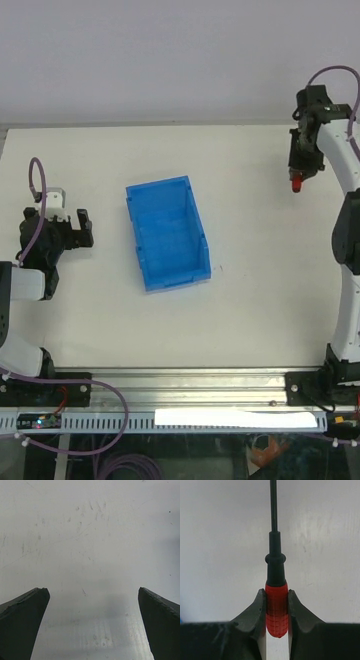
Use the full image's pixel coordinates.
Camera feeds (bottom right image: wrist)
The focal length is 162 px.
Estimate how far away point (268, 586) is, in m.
0.128
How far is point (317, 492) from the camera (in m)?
0.238
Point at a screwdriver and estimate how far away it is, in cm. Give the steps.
Pixel: (276, 604)
Opposite edges: (265, 558), (285, 558)
Apparent span = 285 − 265 = 20 px
Actual span ≈ 1.6 cm
Depth = focal length × actual span ÷ apparent span = 162 × 1.6 ÷ 20 = 13.0 cm
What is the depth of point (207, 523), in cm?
25.4
